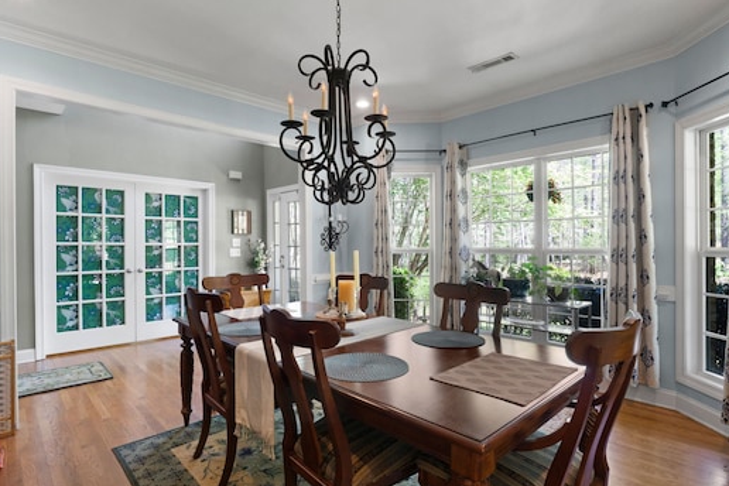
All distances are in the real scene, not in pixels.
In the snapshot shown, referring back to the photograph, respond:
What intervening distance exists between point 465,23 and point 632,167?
1.70 m

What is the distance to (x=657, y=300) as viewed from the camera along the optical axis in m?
3.07

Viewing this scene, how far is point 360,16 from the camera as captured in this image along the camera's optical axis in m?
2.60

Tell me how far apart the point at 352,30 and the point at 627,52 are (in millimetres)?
2152

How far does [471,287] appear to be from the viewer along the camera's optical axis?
241cm

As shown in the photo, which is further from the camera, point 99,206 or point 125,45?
point 99,206

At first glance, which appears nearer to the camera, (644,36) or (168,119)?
(644,36)

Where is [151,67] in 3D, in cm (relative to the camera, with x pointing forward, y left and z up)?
(325, 174, 143)

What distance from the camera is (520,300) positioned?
361 cm

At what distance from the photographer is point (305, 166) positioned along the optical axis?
2.16 meters

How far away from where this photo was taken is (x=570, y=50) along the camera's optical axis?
307 centimetres

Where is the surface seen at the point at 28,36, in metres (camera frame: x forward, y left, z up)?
(2.74, 2.31, 1.42)

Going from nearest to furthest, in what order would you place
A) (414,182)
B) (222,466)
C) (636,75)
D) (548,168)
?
1. (222,466)
2. (636,75)
3. (548,168)
4. (414,182)

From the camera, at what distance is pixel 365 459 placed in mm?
1433

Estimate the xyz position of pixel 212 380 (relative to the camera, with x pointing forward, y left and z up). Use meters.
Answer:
(2.15, 0.83, -0.75)

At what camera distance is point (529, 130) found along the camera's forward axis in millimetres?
3766

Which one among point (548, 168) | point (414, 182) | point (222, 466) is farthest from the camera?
point (414, 182)

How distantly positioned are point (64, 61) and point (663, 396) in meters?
5.13

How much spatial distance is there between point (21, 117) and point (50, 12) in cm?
249

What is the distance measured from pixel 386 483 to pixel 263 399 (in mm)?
672

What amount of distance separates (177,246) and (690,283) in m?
5.58

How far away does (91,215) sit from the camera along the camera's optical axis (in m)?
4.77

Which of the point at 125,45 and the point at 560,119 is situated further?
the point at 560,119
